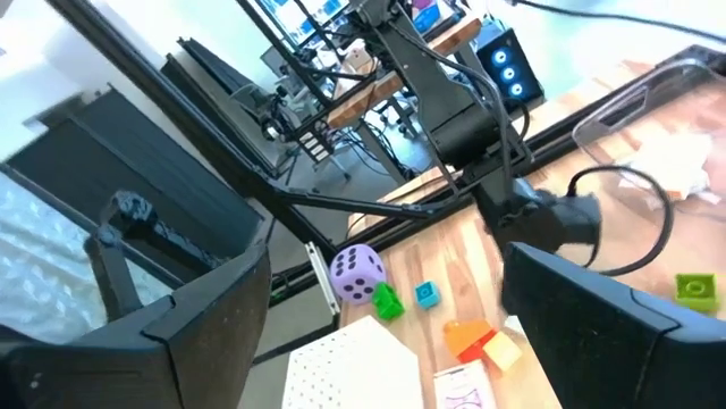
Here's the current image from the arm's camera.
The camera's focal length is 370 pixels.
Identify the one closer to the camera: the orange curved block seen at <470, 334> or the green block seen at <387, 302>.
the orange curved block

